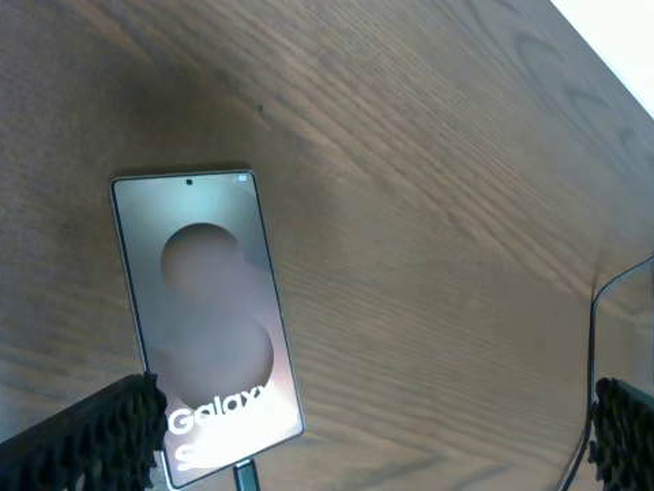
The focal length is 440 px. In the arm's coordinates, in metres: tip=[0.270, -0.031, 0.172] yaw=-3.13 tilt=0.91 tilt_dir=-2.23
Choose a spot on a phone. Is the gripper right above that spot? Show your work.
Phone: pixel (190, 227)
Going straight down, the gripper lands at: (175, 364)
Offset right in the image ≈ 0.000 m
Offset up in the image ≈ 0.073 m
Image right, in the arm's axes = (cos(yaw), sin(yaw)) = (cos(-3.13), sin(-3.13)) = (-1.000, -0.012)
Image up, in the arm's axes = (-sin(yaw), cos(yaw)) = (0.012, -1.000)
Move = offset right × image right + offset up × image up = 0.000 × (-1.000, -0.012) + 0.073 × (0.012, -1.000) = (0.001, -0.073) m
Target = tip + move = (0.270, -0.031) + (0.001, -0.073) = (0.271, -0.104) m
Distance to move = √(0.001² + (-0.073)²) = 0.073 m
Lined up (within 0.02 m)? 0.073 ≥ 0.02, so no
